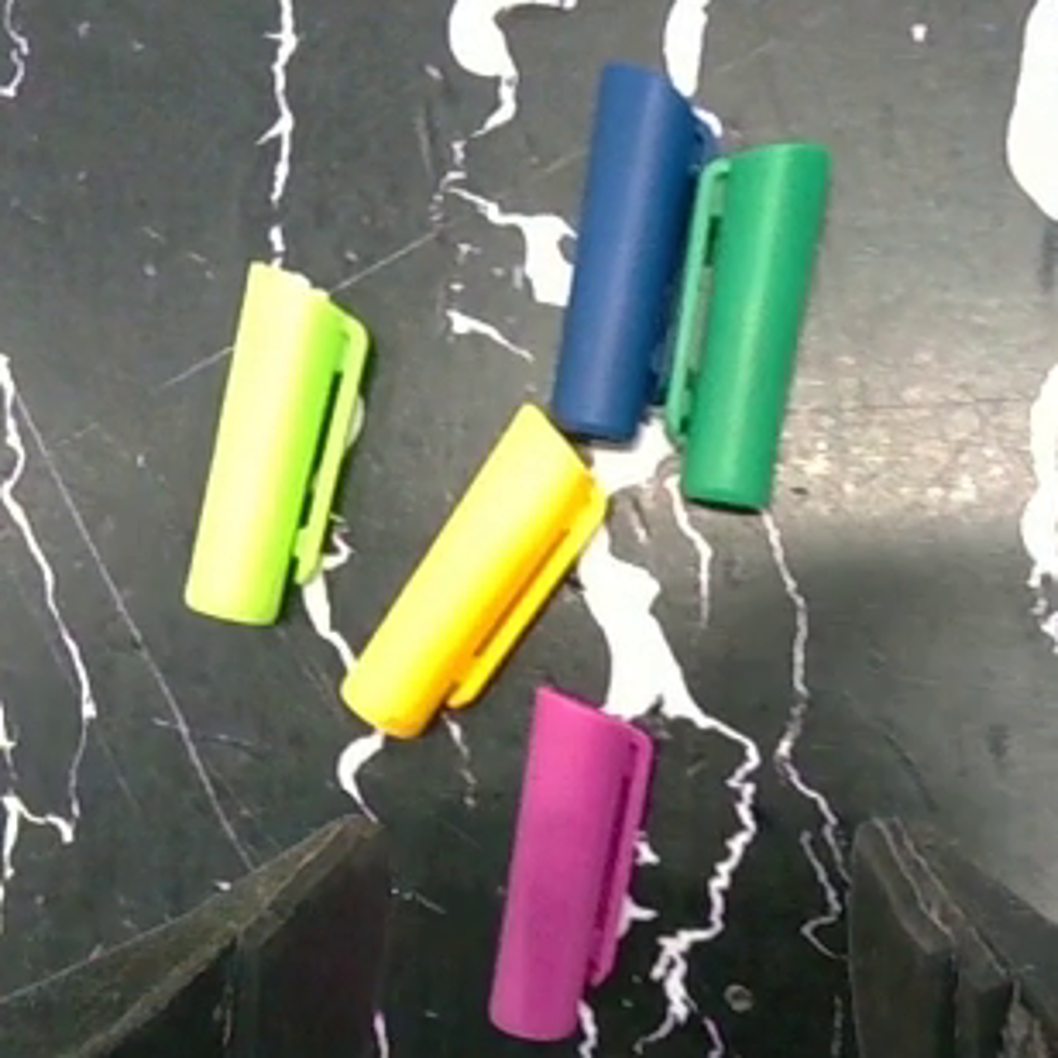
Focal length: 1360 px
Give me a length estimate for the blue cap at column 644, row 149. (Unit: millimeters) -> 41
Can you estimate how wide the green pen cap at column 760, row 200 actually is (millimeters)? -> 14
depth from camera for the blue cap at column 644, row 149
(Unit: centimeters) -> 15.2
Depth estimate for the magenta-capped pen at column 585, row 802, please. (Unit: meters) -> 0.161
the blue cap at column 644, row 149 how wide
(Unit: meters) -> 0.012
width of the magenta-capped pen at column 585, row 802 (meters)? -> 0.014
